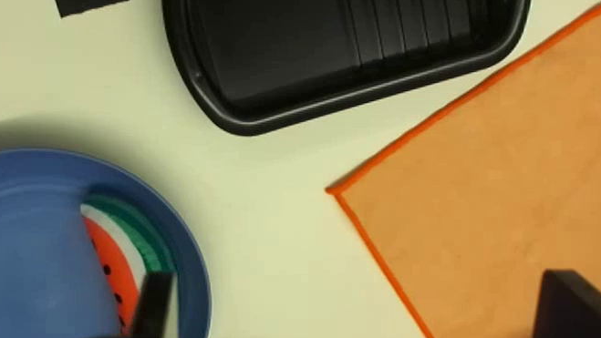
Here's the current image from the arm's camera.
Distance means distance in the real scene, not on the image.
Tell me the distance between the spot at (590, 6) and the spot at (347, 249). 25.7 centimetres
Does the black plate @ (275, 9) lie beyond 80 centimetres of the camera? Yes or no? no
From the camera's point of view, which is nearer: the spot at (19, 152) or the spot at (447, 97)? the spot at (19, 152)
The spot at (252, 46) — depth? 49.1 centimetres
